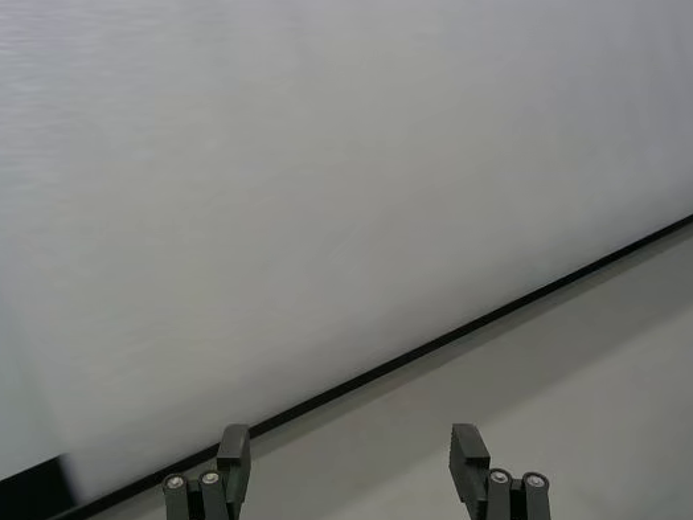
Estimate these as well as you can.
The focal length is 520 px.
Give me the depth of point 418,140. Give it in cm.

63.4 centimetres.

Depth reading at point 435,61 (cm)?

65.8 centimetres.

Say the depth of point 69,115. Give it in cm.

44.0 centimetres.

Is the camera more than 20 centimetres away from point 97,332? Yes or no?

Yes.

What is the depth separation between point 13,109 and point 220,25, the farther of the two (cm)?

9.9 centimetres.

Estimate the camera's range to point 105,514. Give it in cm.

41.6 centimetres.

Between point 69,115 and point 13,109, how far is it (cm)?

4.2 centimetres.

